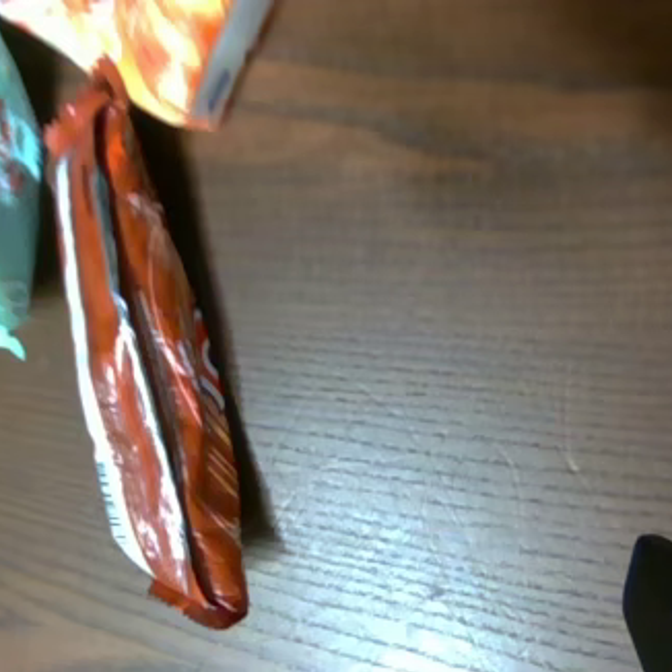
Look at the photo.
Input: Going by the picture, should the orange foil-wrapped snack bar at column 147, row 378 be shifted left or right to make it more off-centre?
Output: left
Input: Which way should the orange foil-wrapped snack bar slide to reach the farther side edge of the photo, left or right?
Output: right
